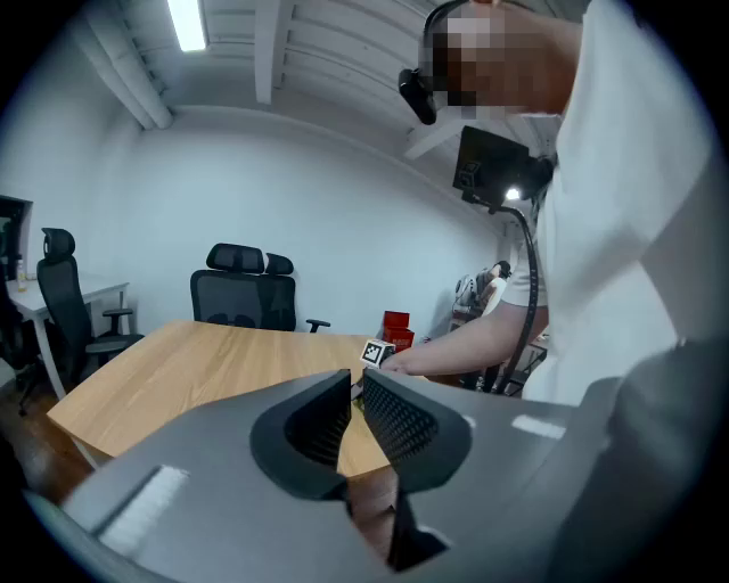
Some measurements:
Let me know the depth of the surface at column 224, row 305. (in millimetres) 924 mm
